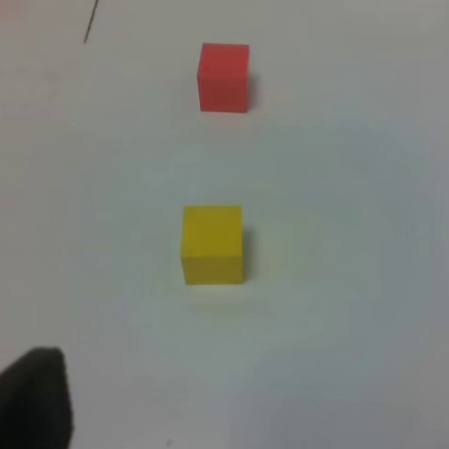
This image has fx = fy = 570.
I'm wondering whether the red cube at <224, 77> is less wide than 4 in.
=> yes
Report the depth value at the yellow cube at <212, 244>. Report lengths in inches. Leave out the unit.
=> 13.9
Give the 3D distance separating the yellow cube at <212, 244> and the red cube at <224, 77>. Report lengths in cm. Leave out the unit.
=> 16.2
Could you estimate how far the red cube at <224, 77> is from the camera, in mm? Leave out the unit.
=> 452
